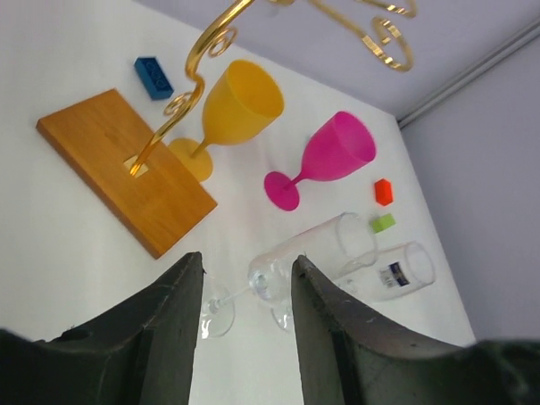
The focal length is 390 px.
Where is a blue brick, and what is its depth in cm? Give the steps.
Pixel: (149, 70)
Edges: (141, 57), (165, 98)
Apparent size = √((165 - 141)² + (98 - 57)²) = 48 px
Real size ≈ 7.4 cm
Depth = focal length × real size / apparent size = 390 × 7.4 / 48 = 60.1 cm
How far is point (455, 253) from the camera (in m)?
0.920
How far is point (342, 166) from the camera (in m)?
0.527
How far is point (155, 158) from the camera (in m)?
0.509
